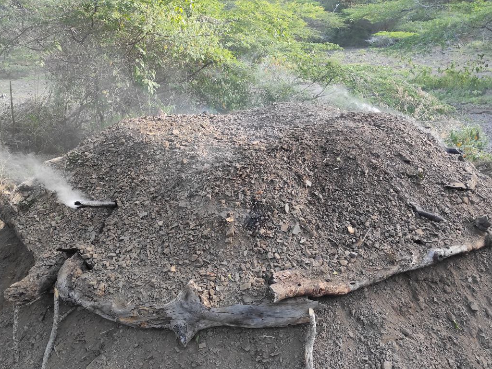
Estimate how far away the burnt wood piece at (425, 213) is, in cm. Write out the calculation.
Endpoints: (408, 204), (443, 221)
Actual size ~ 28.3 cm
Size in the image = sqrt((443 - 408)**2 + (221 - 204)**2) = 39 px
Focal length ~ 370 px
Depth = focal length * actual size / size in the image = 370 * 28.3 / 39 = 268.5 cm
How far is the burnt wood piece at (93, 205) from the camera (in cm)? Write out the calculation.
Endpoints: (73, 204), (116, 204)
Actual size ~ 31.9 cm
Size in the image = 116 - 73 = 43 px
Depth = focal length * actual size / size in the image = 370 * 31.9 / 43 = 274.5 cm
